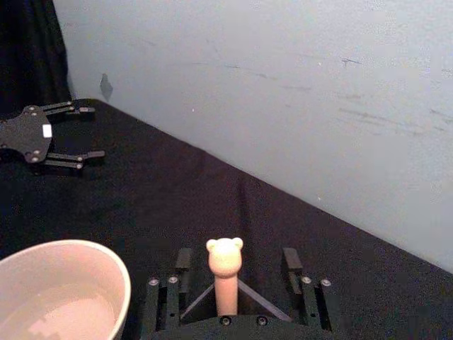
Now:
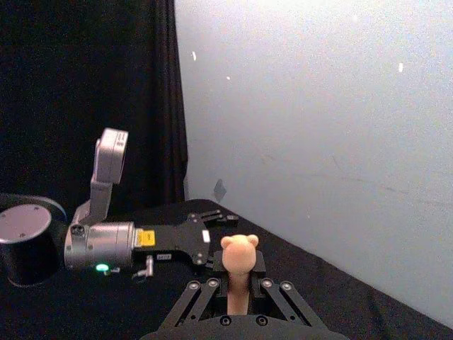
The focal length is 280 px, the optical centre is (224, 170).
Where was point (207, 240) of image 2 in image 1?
[48, 135]
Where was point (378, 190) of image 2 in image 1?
[251, 78]
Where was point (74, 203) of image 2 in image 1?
out of view
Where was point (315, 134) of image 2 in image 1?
[192, 13]
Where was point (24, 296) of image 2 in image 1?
out of view
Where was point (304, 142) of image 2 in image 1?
[182, 23]
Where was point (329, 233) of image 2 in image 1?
[211, 125]
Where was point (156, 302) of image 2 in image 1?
[16, 209]
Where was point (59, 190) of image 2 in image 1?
out of view
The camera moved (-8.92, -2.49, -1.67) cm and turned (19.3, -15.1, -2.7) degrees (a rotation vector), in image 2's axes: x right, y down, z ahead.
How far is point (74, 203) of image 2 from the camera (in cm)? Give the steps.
Same point in image 1: out of view, so can't triangulate
Depth by eye: about 89.9 cm
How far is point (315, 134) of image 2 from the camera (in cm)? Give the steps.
Same point in image 1: (192, 13)
Lens distortion: small
Without the rotation = (192, 13) rotated by (-19.3, 15.1, 2.7) degrees = (271, 121)
Shift in x = 271 - 315 = -44 px
Pixels from centre = 271 - 224 = 47 px
Depth = (focal length * move right - pixels from centre * move ahead) / shift = (280 * (-8.92) - 47 * (-1.67)) / (-44) = (-2497.6 - (-78.49)) / (-44) = -2419.11 / (-44) = 55.0 cm
